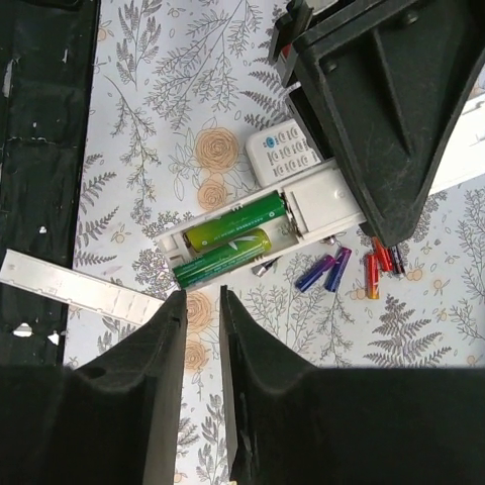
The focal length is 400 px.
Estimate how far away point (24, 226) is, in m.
0.342
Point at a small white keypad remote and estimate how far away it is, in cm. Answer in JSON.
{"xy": [279, 152], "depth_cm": 33.7}
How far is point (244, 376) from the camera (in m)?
0.072
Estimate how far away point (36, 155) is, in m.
0.339
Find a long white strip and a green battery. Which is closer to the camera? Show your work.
Long white strip: at (34, 275), depth ~ 34.3 cm
Green battery: at (224, 227), depth ~ 16.6 cm
Compare the depths: 16.6 < 34.3
Closer to the camera: green battery
